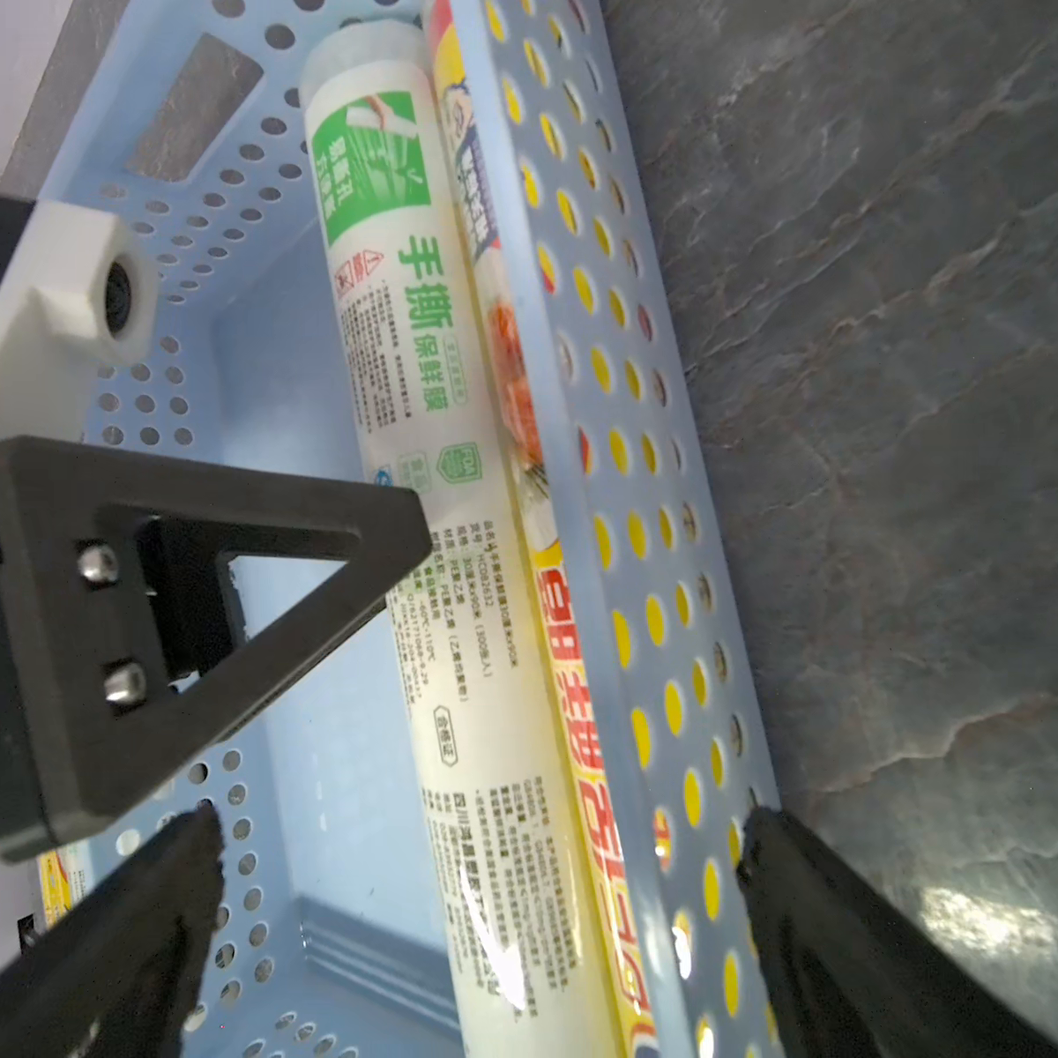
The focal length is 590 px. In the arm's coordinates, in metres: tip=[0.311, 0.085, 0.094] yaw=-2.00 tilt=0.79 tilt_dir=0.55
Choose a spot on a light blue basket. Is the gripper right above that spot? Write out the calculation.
Light blue basket: at (327, 972)
Spot straight below the gripper: (606, 759)
Error right in the image ≈ -0.156 m
Error up in the image ≈ -0.152 m
Image right, in the arm's axes = (cos(yaw), sin(yaw)) = (cos(-2.00), sin(-2.00)) = (-0.416, -0.909)
Image up, in the arm's axes = (-sin(yaw), cos(yaw)) = (0.909, -0.416)
Move = error right · image right + error up · image up = -0.156 · (-0.416, -0.909) + (-0.152) · (0.909, -0.416) = (-0.073, 0.205) m
Target = tip + move = (0.311, 0.085) + (-0.073, 0.205) = (0.238, 0.290) m
Distance to move = √((-0.073)² + 0.205²) = 0.218 m
Lined up (within 0.02 m)? 0.218 ≥ 0.02, so no
